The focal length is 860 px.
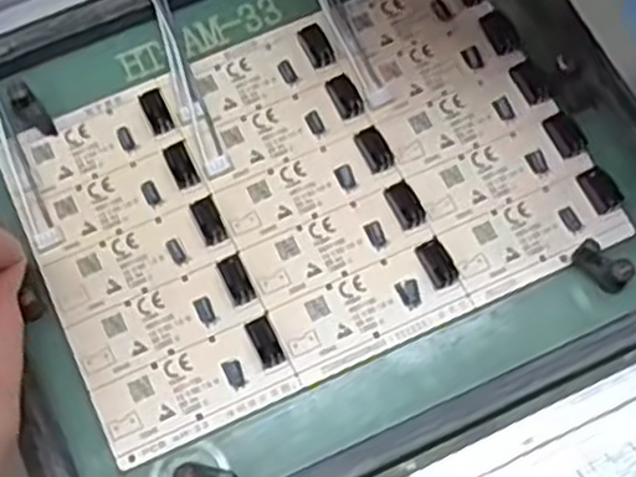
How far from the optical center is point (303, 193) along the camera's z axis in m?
0.312

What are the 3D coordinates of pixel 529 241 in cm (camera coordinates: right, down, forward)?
(7.5, 0.1, 30.7)

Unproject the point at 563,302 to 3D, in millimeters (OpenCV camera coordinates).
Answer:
(85, 22, 301)

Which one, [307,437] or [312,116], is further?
[312,116]

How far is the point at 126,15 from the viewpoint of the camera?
1.084 ft

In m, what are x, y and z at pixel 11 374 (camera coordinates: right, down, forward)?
(-0.090, 0.040, 0.250)

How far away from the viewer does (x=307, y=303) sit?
297 millimetres

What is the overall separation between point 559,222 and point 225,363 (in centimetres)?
12.8

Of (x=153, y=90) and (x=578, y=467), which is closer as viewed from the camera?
(x=578, y=467)

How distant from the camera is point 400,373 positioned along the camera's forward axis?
28.7 centimetres

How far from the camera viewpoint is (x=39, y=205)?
0.307 meters

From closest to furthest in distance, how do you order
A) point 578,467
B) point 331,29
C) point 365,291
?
point 578,467
point 365,291
point 331,29

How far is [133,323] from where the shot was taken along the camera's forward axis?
29.3 centimetres

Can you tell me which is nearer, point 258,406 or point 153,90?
point 258,406

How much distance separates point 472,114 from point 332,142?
53mm

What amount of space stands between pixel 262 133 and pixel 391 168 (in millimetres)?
50

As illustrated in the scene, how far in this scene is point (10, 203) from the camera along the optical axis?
0.309 m

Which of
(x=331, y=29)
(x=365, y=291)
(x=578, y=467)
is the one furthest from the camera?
(x=331, y=29)

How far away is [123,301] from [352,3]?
14.6 centimetres

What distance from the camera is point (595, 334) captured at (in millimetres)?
284

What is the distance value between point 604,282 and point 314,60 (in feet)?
0.435

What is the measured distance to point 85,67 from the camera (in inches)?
12.89

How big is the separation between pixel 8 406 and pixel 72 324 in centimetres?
5.4
